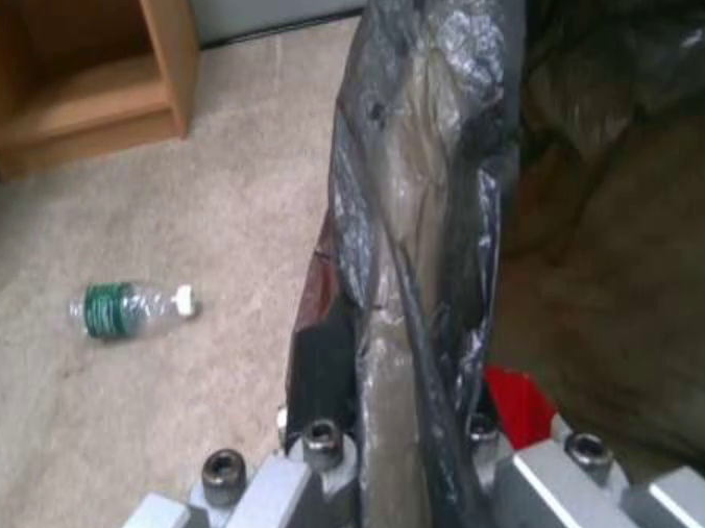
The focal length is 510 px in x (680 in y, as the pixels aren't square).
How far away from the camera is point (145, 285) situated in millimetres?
724

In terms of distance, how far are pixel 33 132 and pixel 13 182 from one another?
8.9 centimetres

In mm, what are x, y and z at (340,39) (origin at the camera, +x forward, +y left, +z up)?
(1210, 29, 388)

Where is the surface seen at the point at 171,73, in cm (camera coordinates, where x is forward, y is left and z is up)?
(98.0, 34.7, 27.2)

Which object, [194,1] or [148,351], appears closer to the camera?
[148,351]

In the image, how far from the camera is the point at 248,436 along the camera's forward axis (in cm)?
62.0

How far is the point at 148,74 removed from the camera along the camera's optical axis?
1071 mm

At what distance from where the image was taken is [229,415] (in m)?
0.64

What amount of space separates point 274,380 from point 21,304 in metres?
0.46

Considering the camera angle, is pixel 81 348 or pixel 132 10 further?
pixel 132 10

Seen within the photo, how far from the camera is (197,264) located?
81.2 cm

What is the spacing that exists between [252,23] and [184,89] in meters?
0.29

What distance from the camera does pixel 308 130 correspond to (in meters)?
1.01

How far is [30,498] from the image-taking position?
1.950 ft

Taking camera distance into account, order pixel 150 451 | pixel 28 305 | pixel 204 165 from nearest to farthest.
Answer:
1. pixel 150 451
2. pixel 28 305
3. pixel 204 165

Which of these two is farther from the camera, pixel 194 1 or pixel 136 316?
pixel 194 1

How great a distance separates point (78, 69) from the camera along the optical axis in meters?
1.12

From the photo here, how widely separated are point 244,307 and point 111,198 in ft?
1.24

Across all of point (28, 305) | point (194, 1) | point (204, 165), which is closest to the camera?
point (28, 305)

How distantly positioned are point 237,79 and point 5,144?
18.82 inches

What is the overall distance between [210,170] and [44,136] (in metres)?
0.35

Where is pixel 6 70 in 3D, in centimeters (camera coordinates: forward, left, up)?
(104.2, 71.9, 30.2)

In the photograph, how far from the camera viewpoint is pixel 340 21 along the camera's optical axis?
1.26 metres
